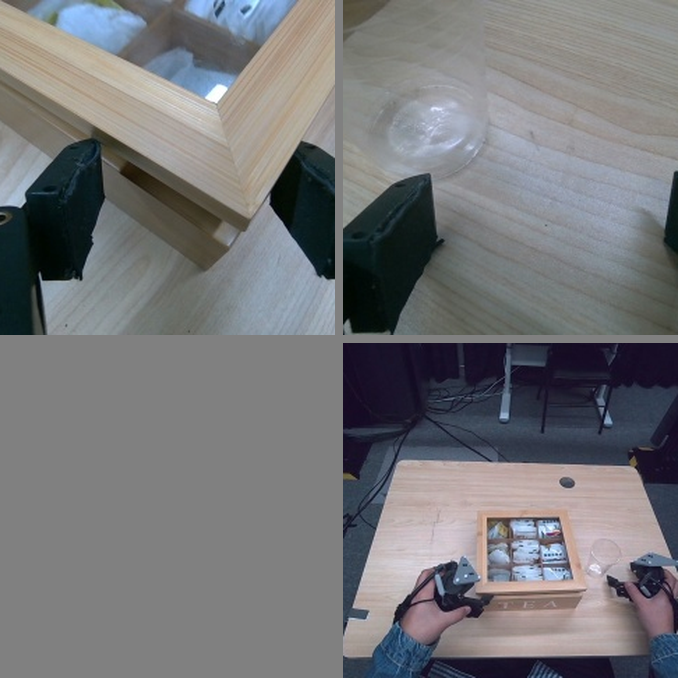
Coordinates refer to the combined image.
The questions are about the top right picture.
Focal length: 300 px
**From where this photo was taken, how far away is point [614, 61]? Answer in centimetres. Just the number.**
14.0

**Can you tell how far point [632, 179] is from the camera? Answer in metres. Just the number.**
0.110

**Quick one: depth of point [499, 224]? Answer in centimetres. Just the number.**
10.4

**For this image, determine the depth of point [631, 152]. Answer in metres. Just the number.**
0.116

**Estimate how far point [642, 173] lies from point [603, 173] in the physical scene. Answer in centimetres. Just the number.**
1.5

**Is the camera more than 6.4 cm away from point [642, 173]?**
Yes.

